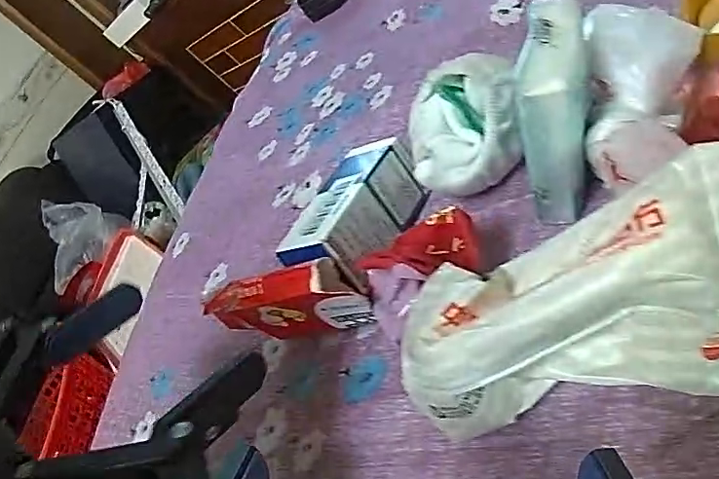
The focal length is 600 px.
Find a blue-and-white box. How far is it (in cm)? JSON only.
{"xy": [355, 206], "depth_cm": 26.3}
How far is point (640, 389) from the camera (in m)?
0.184
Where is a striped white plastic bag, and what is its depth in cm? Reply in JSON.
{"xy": [608, 299], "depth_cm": 15.7}
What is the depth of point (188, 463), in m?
0.182
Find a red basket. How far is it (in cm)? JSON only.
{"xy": [72, 396], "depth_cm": 40.9}
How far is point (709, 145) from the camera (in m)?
0.147
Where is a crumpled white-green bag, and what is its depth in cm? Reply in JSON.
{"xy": [460, 125], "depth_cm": 25.7}
